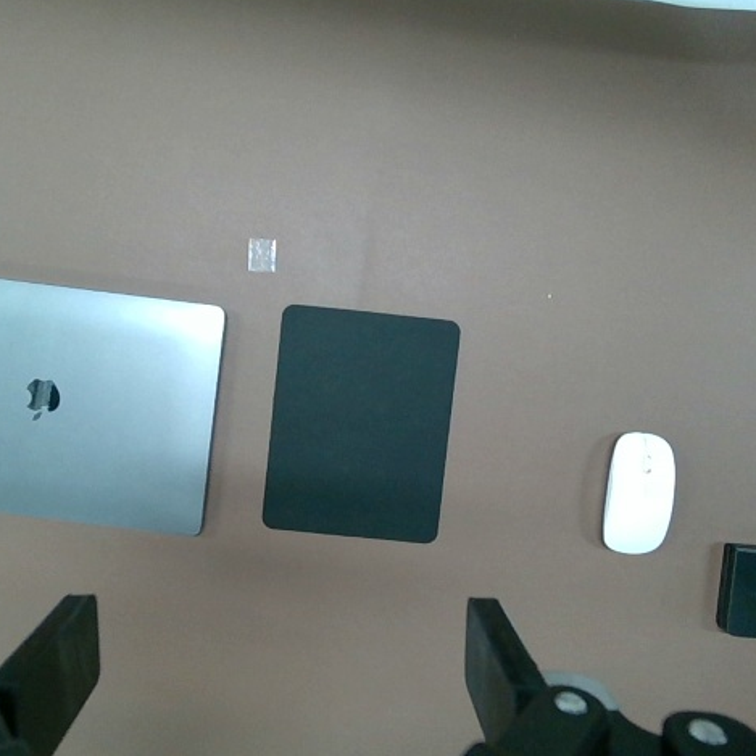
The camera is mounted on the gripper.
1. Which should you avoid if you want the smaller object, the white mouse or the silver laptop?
The silver laptop
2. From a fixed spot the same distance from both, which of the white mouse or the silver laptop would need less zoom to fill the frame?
The silver laptop
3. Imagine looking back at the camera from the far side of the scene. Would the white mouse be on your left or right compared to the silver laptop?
Left
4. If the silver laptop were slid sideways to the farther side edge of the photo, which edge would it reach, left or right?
Right
